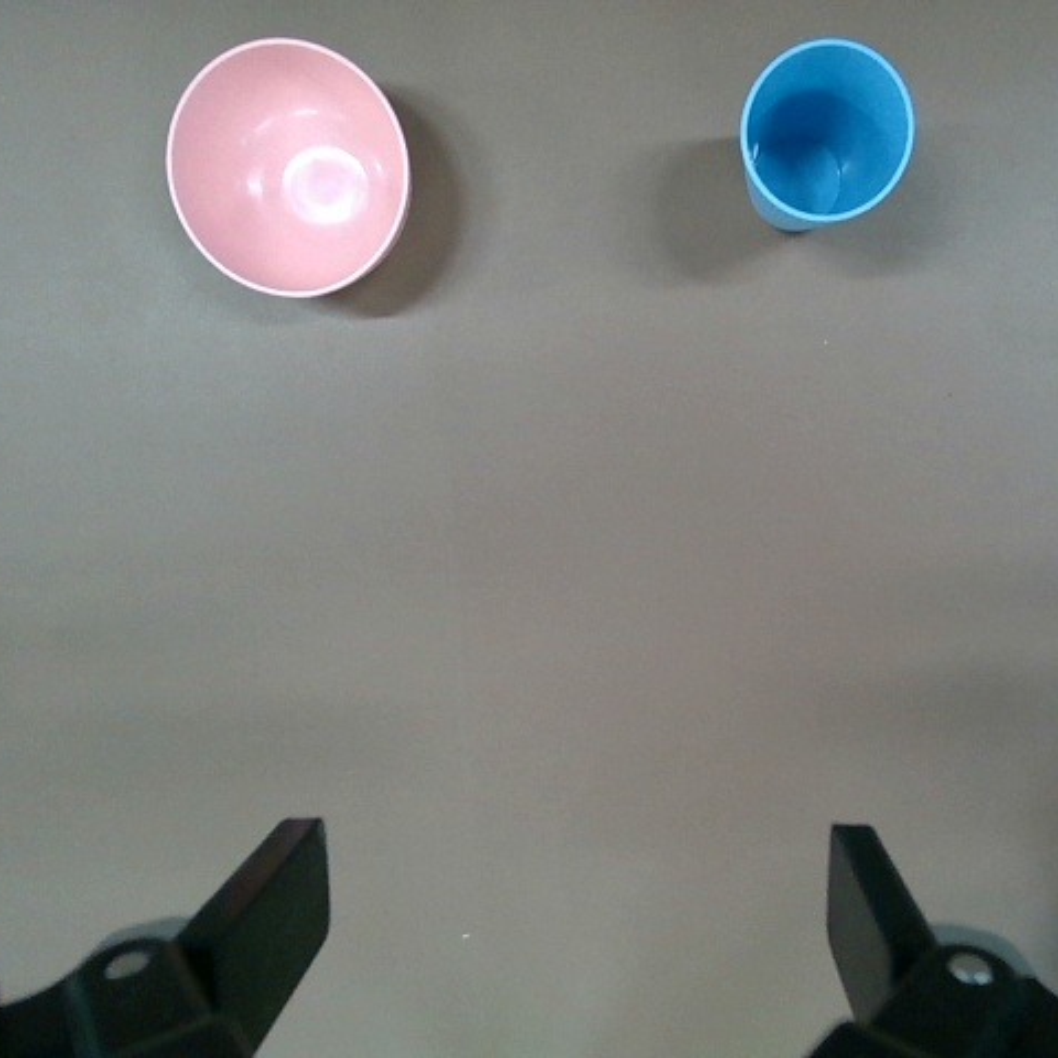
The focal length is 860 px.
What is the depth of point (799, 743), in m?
0.573
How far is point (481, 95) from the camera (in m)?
0.510
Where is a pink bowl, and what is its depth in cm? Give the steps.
Position in the image: (287, 144)
Edge pixels: (168, 167), (408, 167)
Apparent span = 408 − 168 = 240 px
True span ≈ 13.4 cm
Depth = focal length × true span ÷ apparent span = 860 × 13.4 ÷ 240 = 48.0 cm
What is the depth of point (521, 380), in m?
0.538
